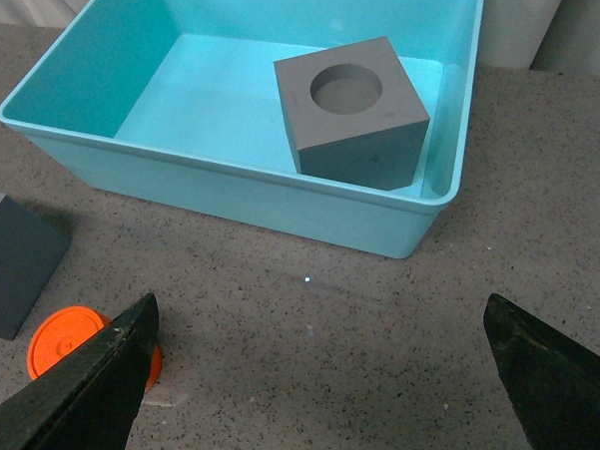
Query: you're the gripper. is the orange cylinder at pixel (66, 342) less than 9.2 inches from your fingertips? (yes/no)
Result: yes
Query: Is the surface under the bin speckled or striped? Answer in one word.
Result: Speckled
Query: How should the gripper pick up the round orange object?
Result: Grip it gently by its sides.
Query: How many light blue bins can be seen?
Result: There is one light blue bin.
